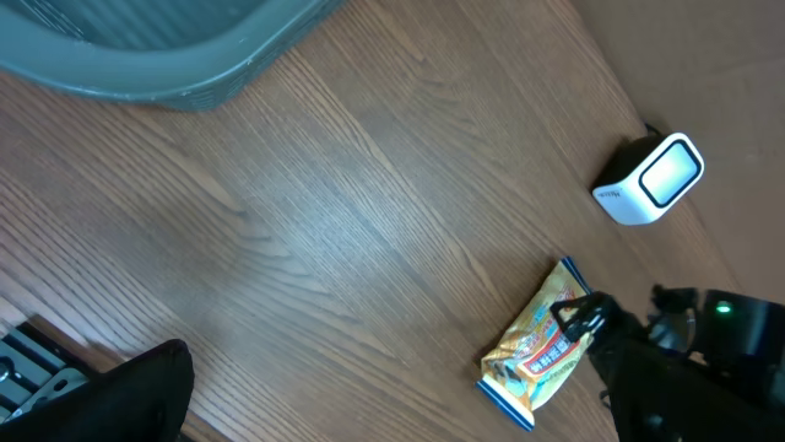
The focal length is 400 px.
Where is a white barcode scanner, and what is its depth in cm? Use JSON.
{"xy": [653, 171], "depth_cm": 54.9}
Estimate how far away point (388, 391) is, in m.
0.490
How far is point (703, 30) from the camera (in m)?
0.497
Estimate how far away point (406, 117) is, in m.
0.487
